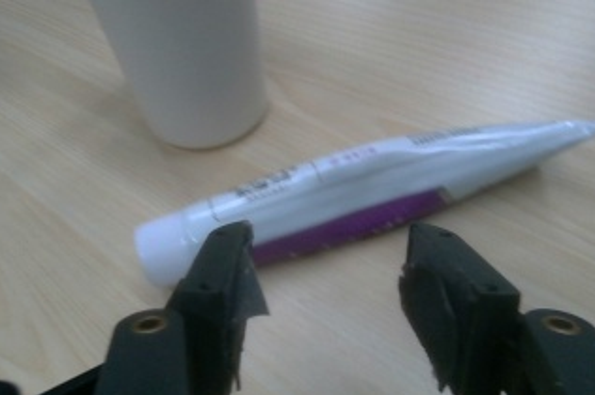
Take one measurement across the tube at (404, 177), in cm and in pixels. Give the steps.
Physical size ≈ 18.8 cm
Edges: (140, 259), (586, 122)
Apparent size = √((586 − 140)² + (259 − 122)²) = 467 px
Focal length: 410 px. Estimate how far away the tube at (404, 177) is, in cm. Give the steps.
Depth = focal length × physical size ÷ apparent size = 410 × 18.8 ÷ 467 = 16.5 cm
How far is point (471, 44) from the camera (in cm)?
26.2
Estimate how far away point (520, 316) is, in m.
0.070
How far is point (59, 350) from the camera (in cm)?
16.1
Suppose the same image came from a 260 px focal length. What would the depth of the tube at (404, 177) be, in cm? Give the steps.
Depth = focal length × physical size ÷ apparent size = 260 × 18.8 ÷ 467 = 10.5 cm
